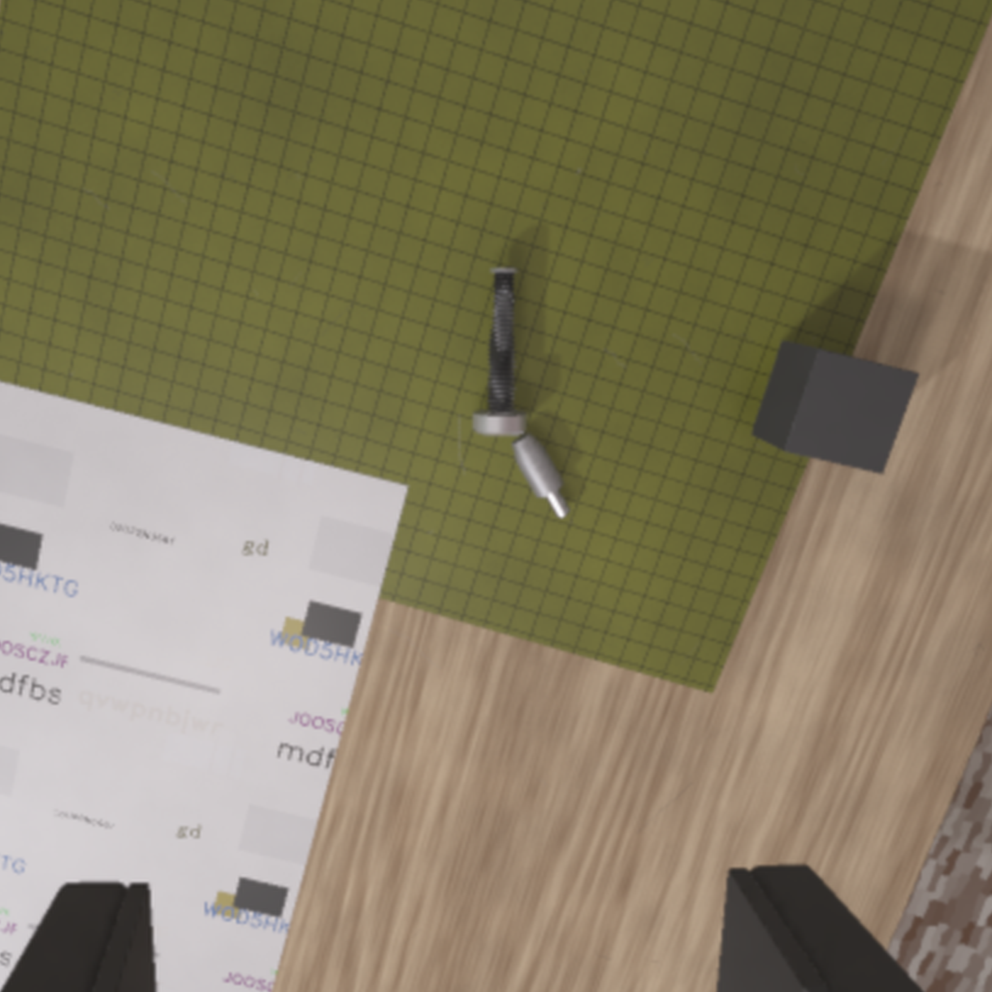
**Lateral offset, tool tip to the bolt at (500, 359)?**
4.5cm to the right.

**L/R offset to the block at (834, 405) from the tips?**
15.1cm to the right.

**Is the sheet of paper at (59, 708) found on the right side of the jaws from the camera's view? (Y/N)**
N.

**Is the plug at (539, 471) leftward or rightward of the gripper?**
Right.

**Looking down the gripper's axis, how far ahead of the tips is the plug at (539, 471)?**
About 26.8cm.

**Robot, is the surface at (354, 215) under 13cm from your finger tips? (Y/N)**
N.

